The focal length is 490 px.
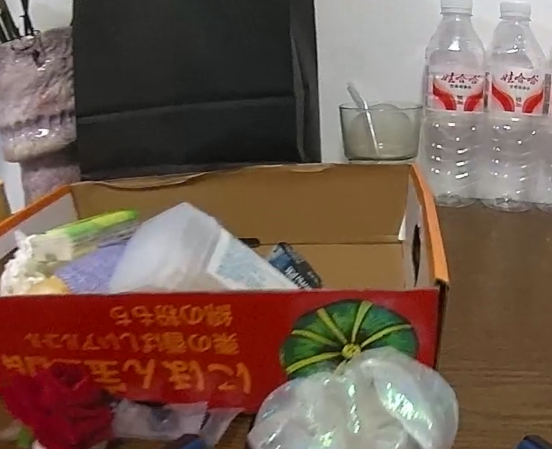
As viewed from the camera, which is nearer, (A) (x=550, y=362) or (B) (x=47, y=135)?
(A) (x=550, y=362)

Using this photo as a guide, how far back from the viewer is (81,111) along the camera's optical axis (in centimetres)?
50.9

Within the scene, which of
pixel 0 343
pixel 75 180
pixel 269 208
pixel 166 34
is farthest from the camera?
pixel 75 180

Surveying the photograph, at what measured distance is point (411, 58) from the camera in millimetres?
514

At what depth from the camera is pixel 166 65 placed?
18.60 inches

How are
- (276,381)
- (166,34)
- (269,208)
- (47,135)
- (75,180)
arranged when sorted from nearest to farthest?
(276,381), (269,208), (166,34), (47,135), (75,180)

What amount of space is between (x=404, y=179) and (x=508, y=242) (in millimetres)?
116

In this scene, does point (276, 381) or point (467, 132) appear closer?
point (276, 381)

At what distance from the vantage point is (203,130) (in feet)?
1.580

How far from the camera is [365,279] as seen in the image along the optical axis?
0.358 metres

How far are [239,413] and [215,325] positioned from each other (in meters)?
0.056

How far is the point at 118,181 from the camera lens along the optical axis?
44.8 centimetres

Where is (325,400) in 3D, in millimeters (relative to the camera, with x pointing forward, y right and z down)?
(164, 16, 61)

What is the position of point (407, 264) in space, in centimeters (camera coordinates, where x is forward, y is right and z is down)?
(34.7, 9.5, 2.8)

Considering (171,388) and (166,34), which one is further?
(166,34)

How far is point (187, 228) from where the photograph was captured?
22.6 cm

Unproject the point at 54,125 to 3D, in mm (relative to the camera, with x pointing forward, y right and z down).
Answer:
(535, -262, -124)

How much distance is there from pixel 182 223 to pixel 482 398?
0.568ft

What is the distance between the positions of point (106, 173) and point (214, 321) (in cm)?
37.0

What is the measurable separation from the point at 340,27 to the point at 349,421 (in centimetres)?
46.9

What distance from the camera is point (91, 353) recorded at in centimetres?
22.9

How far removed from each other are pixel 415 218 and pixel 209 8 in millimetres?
284

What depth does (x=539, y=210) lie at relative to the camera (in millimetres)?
486
